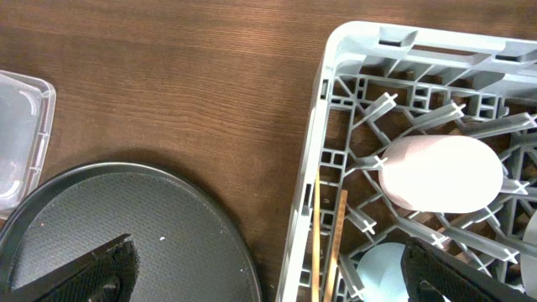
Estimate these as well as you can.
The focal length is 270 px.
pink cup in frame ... yes
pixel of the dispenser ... not visible
